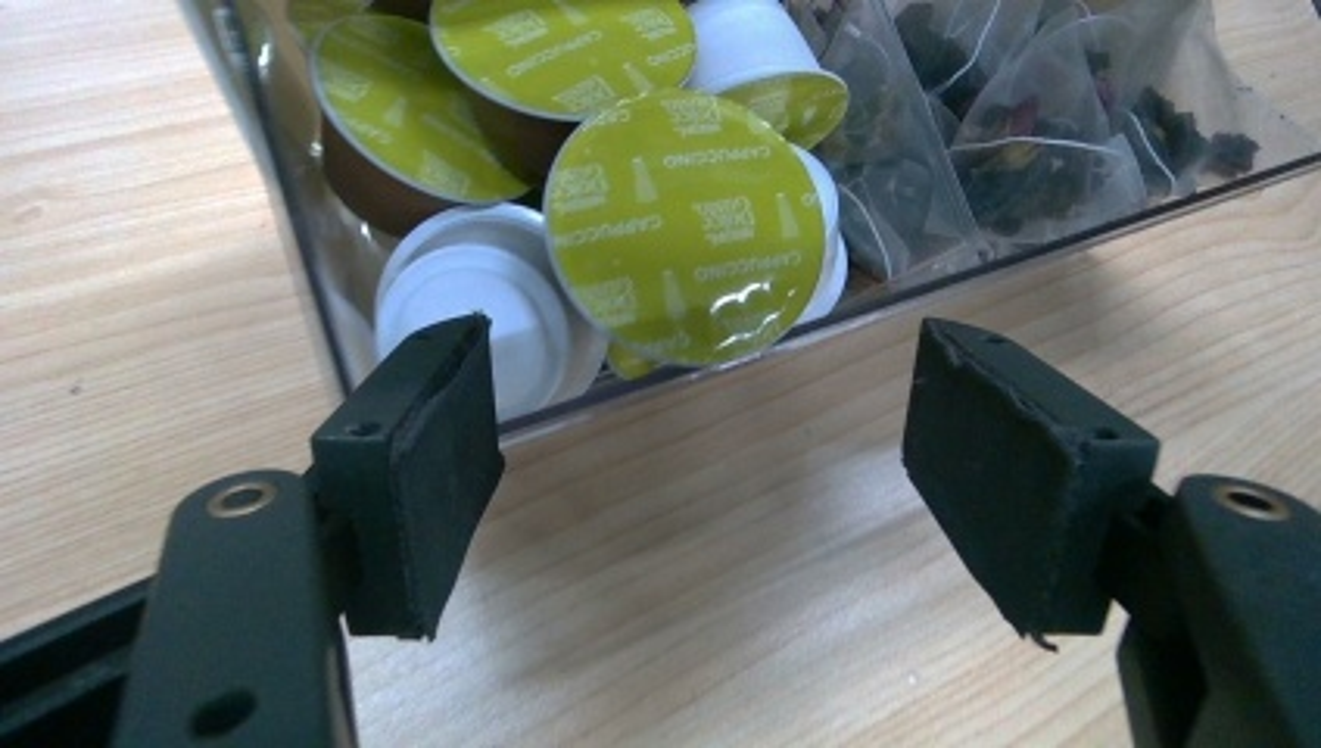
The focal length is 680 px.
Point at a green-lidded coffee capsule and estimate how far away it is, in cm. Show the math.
Pixel: (686, 225)
Edge pixels: (618, 108), (765, 346)
Apparent span = √((765 - 618)² + (346 - 108)²) = 280 px
True span ≈ 5.1 cm
Distance from the camera = focal length · true span / apparent span = 680 · 5.1 / 280 = 12.4 cm
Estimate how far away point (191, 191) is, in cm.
25.2
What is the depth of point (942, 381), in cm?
9.8
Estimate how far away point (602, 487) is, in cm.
19.2
